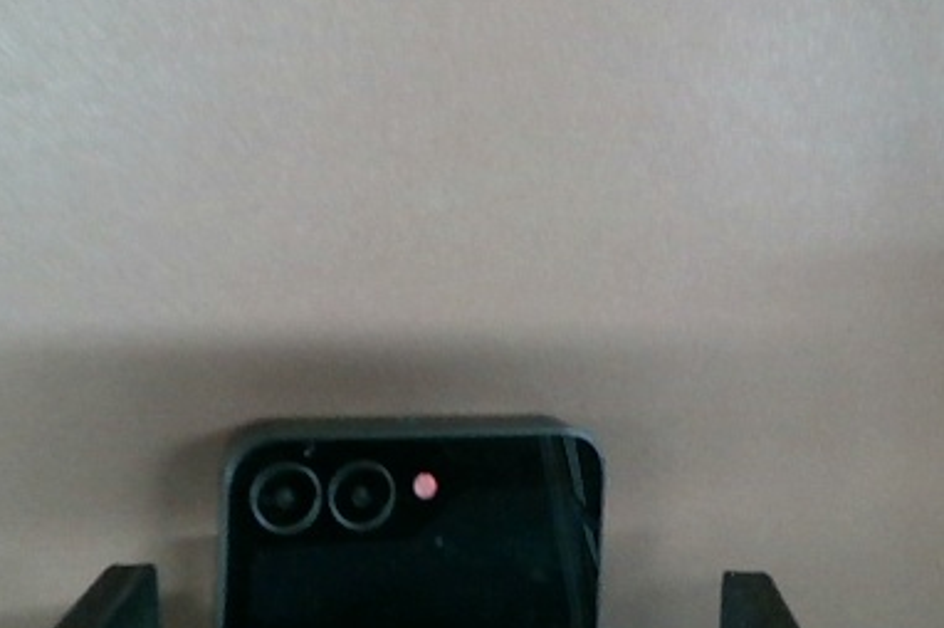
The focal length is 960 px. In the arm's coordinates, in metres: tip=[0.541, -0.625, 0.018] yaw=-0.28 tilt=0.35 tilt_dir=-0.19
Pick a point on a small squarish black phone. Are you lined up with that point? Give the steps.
Small squarish black phone: at (406, 614)
Going straight down, the gripper lands at: (441, 593)
Offset right in the image ≈ -0.006 m
Offset up in the image ≈ -0.003 m
Image right, in the arm's axes = (cos(yaw), sin(yaw)) = (cos(-0.28), sin(-0.28)) = (0.961, -0.276)
Image up, in the arm's axes = (-sin(yaw), cos(yaw)) = (0.276, 0.961)
Move = offset right · image right + offset up · image up = -0.006 · (0.961, -0.276) + (-0.003) · (0.276, 0.961) = (-0.007, -0.001) m
Goal = tip + move = (0.541, -0.625) + (-0.007, -0.001) = (0.534, -0.626) m
Length of the move = √((-0.007)² + (-0.001)²) = 0.007 m
Lined up (within 0.02 m)? 0.007 < 0.02, so yes
